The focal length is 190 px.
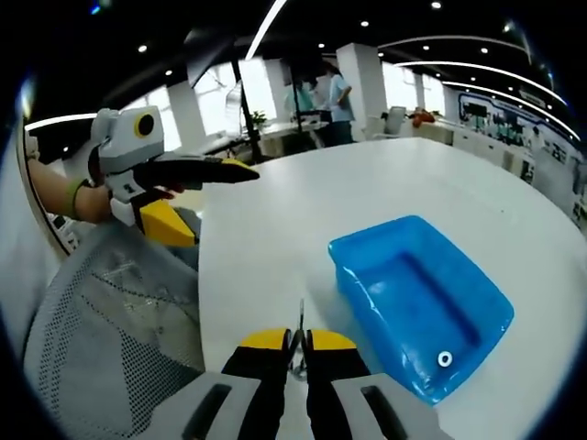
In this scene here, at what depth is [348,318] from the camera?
171 millimetres

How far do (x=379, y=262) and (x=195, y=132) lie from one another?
4.074 meters

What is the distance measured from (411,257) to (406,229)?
35 millimetres

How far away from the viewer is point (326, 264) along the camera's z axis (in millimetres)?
235

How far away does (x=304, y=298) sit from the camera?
0.199 meters

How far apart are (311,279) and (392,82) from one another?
17.522 ft

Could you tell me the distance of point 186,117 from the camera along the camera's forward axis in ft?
9.271

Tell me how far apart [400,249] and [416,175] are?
1.076ft

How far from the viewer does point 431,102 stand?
3.709 meters

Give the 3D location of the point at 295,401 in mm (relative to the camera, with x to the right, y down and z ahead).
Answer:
(0, 134, 113)

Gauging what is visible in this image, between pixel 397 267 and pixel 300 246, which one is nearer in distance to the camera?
pixel 397 267

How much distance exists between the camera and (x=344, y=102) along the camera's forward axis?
165.6 centimetres

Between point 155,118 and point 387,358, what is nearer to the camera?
point 387,358

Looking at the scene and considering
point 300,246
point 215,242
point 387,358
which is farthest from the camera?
point 215,242

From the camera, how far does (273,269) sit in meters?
0.241

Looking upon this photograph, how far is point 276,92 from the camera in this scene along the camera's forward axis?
3186 mm

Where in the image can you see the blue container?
[422,302]

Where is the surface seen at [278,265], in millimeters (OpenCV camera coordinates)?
(-23, 40, 247)
